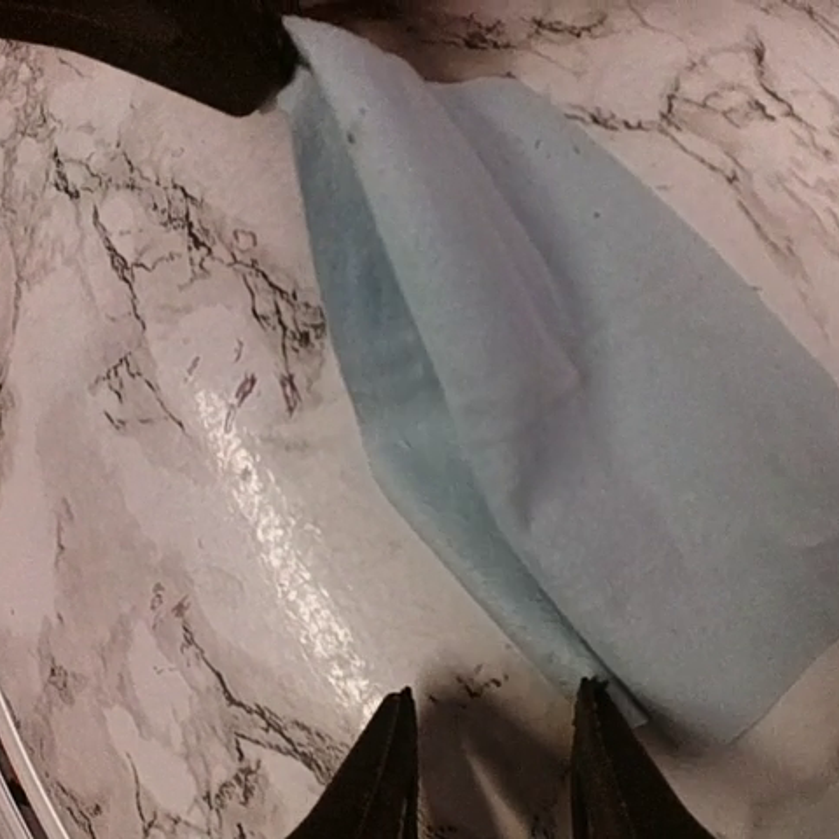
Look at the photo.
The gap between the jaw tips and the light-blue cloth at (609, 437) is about 0.05 m.
